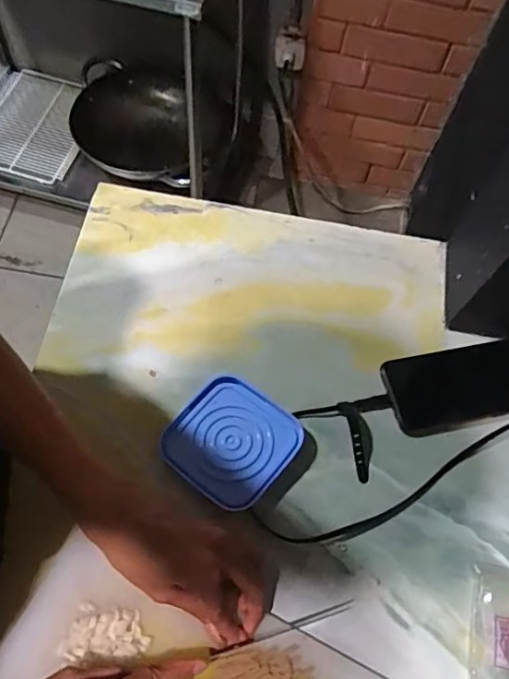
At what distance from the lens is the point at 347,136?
150.7cm

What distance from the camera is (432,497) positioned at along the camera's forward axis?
463mm

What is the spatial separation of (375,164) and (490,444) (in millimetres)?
1188

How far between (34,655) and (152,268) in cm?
37.8

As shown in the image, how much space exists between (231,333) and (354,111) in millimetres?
1101

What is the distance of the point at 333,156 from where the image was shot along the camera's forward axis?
155.5 cm

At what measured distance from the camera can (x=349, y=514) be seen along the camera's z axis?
1.471 feet

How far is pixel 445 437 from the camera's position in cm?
49.4

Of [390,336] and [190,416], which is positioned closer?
[190,416]

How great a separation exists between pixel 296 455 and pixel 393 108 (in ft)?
3.893

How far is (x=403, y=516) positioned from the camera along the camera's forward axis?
0.453 meters

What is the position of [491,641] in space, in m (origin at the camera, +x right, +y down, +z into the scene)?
(0.194, 0.252, 0.400)

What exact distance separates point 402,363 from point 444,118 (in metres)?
1.090

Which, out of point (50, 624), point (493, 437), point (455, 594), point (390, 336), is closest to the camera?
point (50, 624)

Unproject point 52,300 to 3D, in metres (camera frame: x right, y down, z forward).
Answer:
(-0.594, -0.092, 1.535)

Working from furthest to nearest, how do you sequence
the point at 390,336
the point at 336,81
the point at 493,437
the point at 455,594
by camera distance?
the point at 336,81 > the point at 390,336 > the point at 493,437 > the point at 455,594

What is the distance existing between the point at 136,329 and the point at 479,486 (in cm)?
36.0

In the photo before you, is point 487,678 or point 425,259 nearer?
point 487,678

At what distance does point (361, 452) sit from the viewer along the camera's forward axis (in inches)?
18.68

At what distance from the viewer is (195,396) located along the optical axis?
0.492m

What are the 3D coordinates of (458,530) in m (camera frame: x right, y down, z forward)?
(0.181, 0.175, 0.450)

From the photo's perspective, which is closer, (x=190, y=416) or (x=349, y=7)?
(x=190, y=416)

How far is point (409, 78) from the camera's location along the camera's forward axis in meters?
1.347
